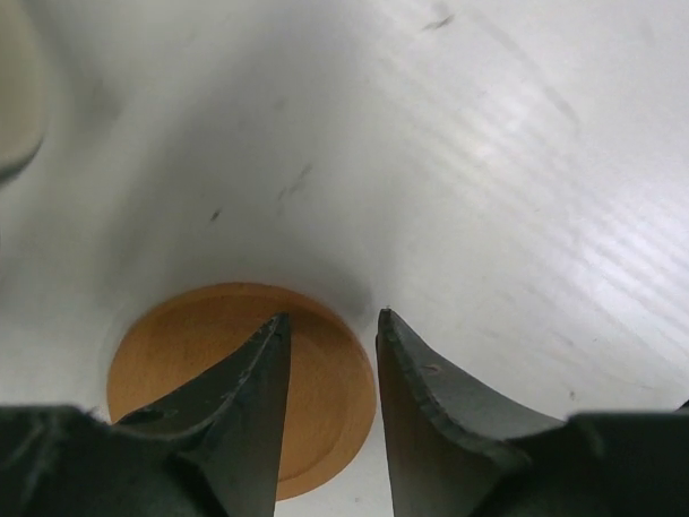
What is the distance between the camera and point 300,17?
12.6 centimetres

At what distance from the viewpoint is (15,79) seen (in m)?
0.127

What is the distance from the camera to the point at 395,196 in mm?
146

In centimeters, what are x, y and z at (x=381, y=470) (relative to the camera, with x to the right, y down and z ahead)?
(1.4, 8.2, 18.8)

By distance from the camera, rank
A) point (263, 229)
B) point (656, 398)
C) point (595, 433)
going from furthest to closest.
point (656, 398), point (263, 229), point (595, 433)

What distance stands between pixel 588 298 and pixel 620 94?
6.5cm

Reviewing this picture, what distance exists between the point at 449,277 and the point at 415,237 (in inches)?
0.73

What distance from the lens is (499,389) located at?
6.93 inches

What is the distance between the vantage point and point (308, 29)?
0.127 m

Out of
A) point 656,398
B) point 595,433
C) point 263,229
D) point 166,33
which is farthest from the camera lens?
point 656,398

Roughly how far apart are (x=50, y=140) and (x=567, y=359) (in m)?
0.179

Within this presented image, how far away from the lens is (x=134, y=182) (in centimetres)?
14.0

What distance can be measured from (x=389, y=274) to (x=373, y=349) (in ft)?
0.092

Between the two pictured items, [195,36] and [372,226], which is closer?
[195,36]

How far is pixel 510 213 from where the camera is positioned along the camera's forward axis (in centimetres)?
15.1

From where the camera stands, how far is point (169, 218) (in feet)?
0.474

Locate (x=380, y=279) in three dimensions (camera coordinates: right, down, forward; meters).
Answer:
(0.011, 0.007, 0.157)

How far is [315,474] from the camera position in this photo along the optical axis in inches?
6.98

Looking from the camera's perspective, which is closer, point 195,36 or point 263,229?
point 195,36

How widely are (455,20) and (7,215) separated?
0.138m

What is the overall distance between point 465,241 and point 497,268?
15mm

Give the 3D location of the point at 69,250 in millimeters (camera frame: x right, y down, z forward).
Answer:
(-84, -2, 146)

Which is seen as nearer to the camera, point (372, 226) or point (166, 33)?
point (166, 33)
